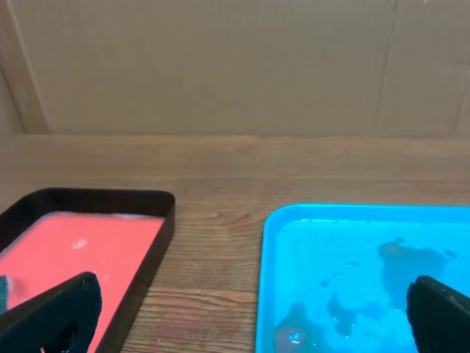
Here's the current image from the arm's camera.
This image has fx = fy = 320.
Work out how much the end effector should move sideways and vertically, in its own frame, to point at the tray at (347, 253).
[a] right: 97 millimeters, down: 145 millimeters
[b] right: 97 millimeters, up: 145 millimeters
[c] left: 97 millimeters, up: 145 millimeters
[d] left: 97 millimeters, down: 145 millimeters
a
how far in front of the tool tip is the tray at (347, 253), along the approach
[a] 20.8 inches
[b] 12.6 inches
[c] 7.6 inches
c
